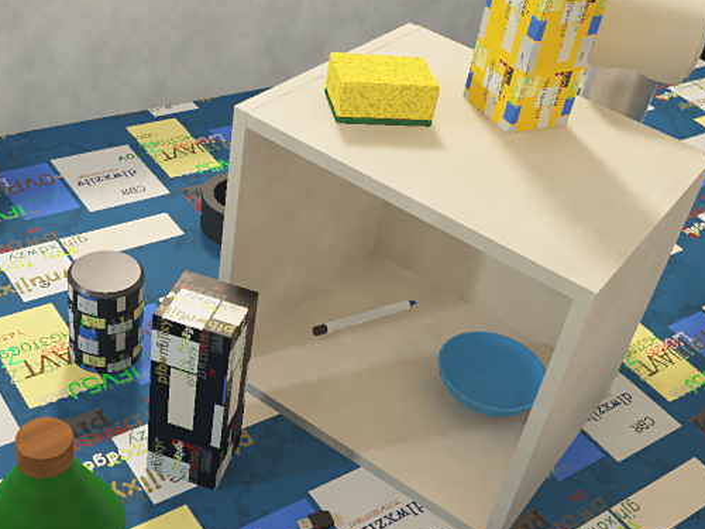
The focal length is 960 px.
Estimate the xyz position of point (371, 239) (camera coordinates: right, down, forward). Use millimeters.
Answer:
(24, -31, 1189)

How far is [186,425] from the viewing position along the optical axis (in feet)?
2.808

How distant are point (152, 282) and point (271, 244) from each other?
209 mm

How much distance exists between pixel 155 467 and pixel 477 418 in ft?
1.094

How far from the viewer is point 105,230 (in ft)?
3.872

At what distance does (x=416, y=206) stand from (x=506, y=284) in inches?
14.77

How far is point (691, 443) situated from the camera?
1.046 metres

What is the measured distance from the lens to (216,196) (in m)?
1.224

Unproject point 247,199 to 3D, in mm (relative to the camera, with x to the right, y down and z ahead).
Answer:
(-98, -60, 895)

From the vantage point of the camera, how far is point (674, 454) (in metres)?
1.028

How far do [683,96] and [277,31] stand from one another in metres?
0.781

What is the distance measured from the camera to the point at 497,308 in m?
1.133

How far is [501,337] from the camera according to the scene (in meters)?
1.061

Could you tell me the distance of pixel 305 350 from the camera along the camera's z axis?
3.435 feet

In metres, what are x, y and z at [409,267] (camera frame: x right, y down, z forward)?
(0.071, 0.003, 1.186)

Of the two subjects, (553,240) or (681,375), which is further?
(681,375)

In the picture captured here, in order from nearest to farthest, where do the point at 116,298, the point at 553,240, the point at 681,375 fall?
the point at 553,240 < the point at 116,298 < the point at 681,375

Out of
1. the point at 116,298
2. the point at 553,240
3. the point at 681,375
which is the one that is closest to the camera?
the point at 553,240

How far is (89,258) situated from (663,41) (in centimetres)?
60.0

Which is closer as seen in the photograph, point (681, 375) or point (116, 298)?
point (116, 298)

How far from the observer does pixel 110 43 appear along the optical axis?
132.1 cm

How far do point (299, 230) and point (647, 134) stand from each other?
364 millimetres
